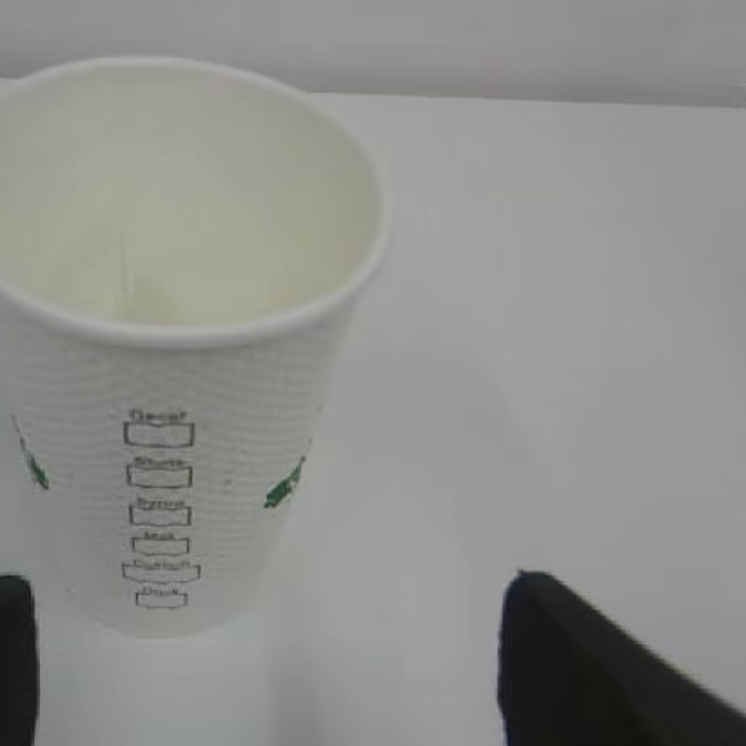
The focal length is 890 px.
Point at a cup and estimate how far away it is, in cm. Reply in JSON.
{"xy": [164, 347], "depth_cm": 13.4}
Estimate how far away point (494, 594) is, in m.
0.25
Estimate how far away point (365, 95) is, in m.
0.45
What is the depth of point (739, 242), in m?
0.38
